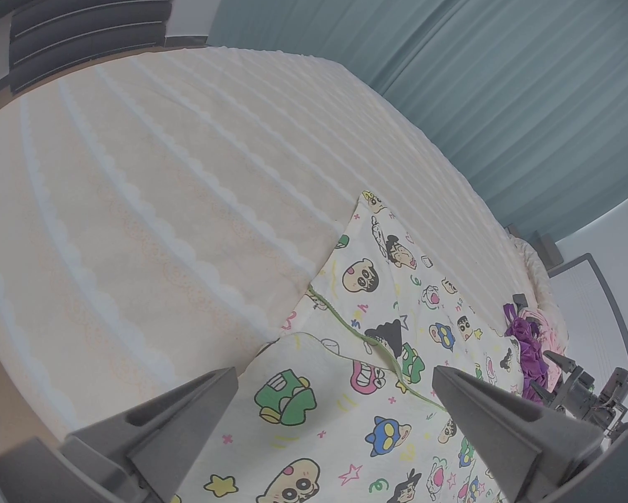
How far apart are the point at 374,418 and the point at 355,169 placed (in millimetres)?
379

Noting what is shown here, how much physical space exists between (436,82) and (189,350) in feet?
5.191

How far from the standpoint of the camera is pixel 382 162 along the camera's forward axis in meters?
0.468

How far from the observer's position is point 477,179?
3.852 feet

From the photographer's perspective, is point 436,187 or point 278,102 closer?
point 278,102

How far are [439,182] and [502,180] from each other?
0.967m

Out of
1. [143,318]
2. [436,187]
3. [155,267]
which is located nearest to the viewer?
[143,318]

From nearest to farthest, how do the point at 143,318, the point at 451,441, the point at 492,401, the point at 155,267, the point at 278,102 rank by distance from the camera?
1. the point at 492,401
2. the point at 143,318
3. the point at 155,267
4. the point at 451,441
5. the point at 278,102

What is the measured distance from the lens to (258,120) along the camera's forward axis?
0.322 m

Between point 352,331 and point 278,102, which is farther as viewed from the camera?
point 278,102

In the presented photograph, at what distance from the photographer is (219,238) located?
0.637 feet

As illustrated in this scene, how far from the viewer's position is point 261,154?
283 mm

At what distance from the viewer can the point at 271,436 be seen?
0.125 meters

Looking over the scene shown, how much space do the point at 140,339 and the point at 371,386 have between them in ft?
0.651

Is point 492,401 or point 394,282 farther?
point 394,282

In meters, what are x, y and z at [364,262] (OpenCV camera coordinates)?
(0.060, 0.013, 0.251)

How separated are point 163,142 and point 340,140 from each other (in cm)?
32.5

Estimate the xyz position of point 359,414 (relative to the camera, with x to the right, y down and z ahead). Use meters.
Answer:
(0.038, 0.145, 0.159)

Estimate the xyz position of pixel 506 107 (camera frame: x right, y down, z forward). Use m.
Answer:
(1.102, -0.881, 0.840)

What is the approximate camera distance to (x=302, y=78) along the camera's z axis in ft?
1.769

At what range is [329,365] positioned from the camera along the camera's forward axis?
6.75 inches

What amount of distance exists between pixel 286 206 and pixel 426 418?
29.8 cm

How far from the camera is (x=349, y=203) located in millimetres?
317
